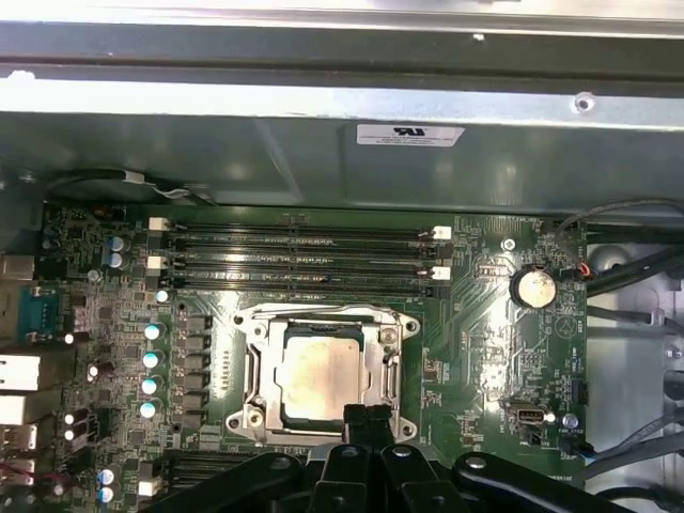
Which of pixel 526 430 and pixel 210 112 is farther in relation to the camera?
pixel 526 430

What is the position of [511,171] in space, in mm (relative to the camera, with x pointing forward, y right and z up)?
(158, 64, 34)

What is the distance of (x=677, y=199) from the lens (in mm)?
190

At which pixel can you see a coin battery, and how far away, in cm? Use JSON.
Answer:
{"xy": [532, 285], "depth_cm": 22.6}

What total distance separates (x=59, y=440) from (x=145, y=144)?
0.595 feet

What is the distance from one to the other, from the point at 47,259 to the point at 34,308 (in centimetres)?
2.8

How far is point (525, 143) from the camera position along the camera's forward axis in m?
0.128

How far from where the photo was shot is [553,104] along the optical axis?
0.281 feet

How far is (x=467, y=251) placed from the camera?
9.16 inches

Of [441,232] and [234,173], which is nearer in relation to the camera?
[234,173]

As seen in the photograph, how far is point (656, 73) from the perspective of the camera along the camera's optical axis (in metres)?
0.085

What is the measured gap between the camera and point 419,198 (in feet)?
0.676

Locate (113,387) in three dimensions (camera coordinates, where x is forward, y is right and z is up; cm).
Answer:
(23.1, -12.4, -6.9)

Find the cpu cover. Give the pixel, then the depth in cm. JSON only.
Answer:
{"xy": [320, 317], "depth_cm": 22.9}

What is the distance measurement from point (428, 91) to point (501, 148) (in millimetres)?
57

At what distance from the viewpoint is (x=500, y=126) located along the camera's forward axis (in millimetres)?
88

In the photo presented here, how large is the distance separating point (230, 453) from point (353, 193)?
15.3 cm

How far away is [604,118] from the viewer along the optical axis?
85mm

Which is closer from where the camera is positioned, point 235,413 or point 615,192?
point 615,192
